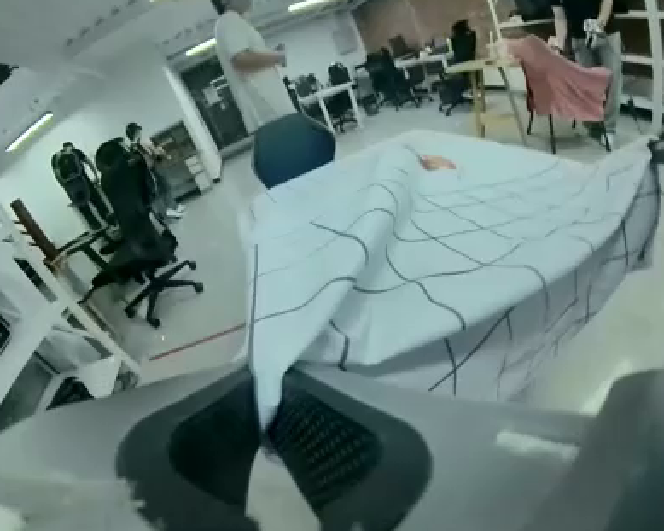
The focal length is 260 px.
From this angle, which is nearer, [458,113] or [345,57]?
[458,113]

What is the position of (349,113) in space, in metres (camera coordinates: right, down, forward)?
(0.423, -2.722, 4.288)

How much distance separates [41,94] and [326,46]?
18.447 ft

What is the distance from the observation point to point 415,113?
377.7 centimetres

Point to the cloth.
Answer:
[456,246]

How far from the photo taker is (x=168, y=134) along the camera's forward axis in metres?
3.303

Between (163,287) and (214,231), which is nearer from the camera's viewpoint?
(163,287)

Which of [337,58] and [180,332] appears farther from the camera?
[337,58]

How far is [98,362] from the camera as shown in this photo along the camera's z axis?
97.5cm

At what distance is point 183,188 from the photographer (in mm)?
3853

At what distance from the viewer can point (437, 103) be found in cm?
388.5

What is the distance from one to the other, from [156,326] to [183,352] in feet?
1.301

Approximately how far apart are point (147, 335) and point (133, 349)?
0.124 meters

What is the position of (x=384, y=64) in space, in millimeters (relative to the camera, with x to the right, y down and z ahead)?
(1148, -3524, 3927)

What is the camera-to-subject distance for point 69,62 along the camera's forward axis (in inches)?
57.22

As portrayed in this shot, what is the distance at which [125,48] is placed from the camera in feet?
7.541

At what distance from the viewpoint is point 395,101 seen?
4.615m

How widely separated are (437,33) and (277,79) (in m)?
4.558
